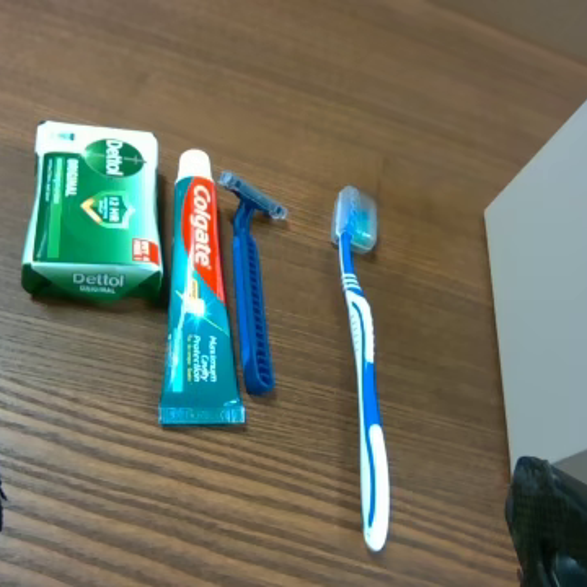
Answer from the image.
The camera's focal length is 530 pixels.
How far does the camera sit from the green-and-white Dettol soap pack at (90, 247)?
0.216 m.

Width across the green-and-white Dettol soap pack at (90, 247), please.
0.050 m.

Which would the camera see as farther away: the blue plastic disposable razor at (258, 367) or the toothbrush at (356, 204)?
The toothbrush.

Straight-line distance, the green-and-white Dettol soap pack at (90, 247) to the toothbrush at (356, 204)?
0.152 m.

